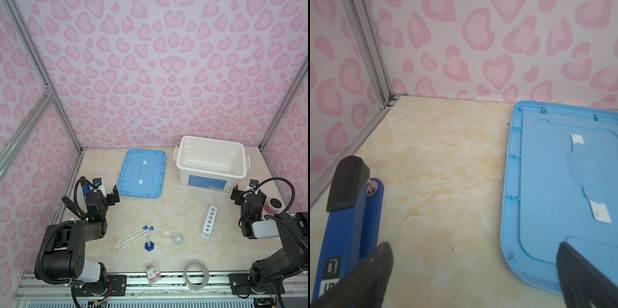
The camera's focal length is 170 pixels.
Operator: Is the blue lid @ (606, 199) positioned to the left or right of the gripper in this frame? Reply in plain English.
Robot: To line up with the blue lid @ (606, 199), the gripper must shift right.
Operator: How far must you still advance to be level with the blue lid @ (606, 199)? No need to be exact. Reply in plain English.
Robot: Along where the gripper points, the separation between its tips and the blue lid @ (606, 199) is 12 centimetres.
